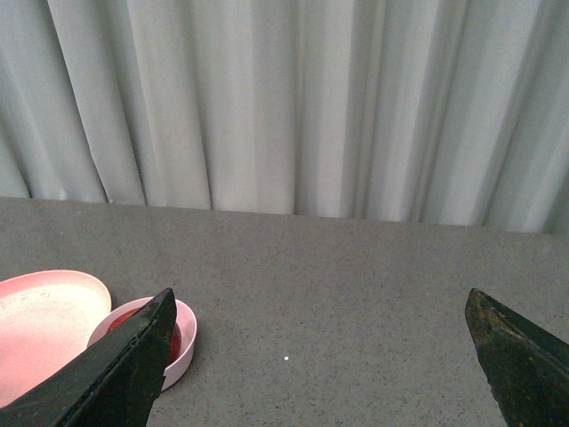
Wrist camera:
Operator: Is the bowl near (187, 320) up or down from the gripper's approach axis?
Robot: To aim directly at the bowl near (187, 320), the end effector must shift, in its own frame, down.
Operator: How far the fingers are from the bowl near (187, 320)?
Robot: From the fingertips, the distance to the bowl near (187, 320) comes to 366 mm.
